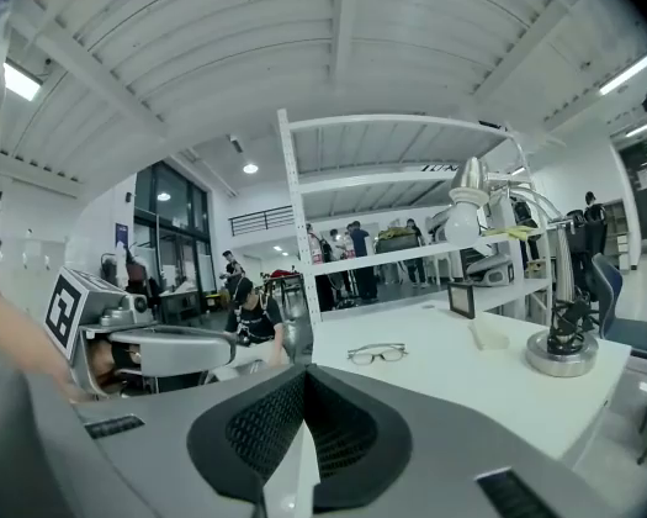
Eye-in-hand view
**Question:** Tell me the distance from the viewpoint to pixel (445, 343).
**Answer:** Close to 40.9cm.

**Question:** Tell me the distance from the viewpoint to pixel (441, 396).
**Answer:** Close to 23.5cm.

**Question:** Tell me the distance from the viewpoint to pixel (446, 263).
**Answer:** Close to 365.4cm.

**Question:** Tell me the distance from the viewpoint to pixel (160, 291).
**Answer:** Close to 285.0cm.

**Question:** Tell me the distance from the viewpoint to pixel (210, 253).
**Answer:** Close to 572.8cm.

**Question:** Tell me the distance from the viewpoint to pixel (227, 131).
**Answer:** Close to 163.3cm.

